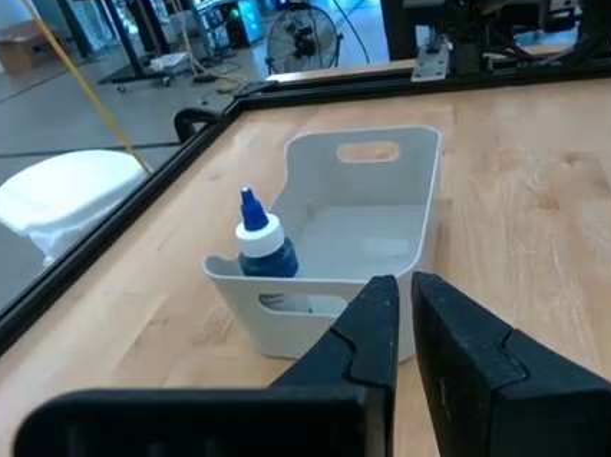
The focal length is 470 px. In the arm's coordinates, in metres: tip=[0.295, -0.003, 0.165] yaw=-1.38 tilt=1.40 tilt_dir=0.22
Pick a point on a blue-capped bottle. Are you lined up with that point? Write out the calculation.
Blue-capped bottle: at (261, 245)
Where the gripper would land if it went straight down: below the image
Error right in the image ~ -0.079 m
Error up in the image ~ 0.141 m
Image right, in the arm's axes = (cos(yaw), sin(yaw)) = (cos(-1.38), sin(-1.38)) = (0.190, -0.982)
Image up, in the arm's axes = (-sin(yaw), cos(yaw)) = (0.982, 0.190)
Move = error right * image right + error up * image up = -0.079 * (0.190, -0.982) + 0.141 * (0.982, 0.190) = (0.123, 0.104) m
Goal = tip + move = (0.295, -0.003) + (0.123, 0.104) = (0.418, 0.101) m
Distance to move = sqrt(0.123**2 + 0.104**2) = 0.161 m
Lined up (within 0.02 m)? 0.161 >= 0.02, so no
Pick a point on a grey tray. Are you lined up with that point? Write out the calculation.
Grey tray: at (375, 169)
Where the gripper would land if it went straight down: below the image
Error right in the image ~ -0.011 m
Error up in the image ~ 0.317 m
Image right, in the arm's axes = (cos(yaw), sin(yaw)) = (cos(-1.38), sin(-1.38)) = (0.190, -0.982)
Image up, in the arm's axes = (-sin(yaw), cos(yaw)) = (0.982, 0.190)
Move = error right * image right + error up * image up = -0.011 * (0.190, -0.982) + 0.317 * (0.982, 0.190) = (0.309, 0.071) m
Goal = tip + move = (0.295, -0.003) + (0.309, 0.071) = (0.604, 0.068) m
Distance to move = sqrt(0.309**2 + 0.071**2) = 0.317 m
Lined up (within 0.02 m)? 0.317 >= 0.02, so no
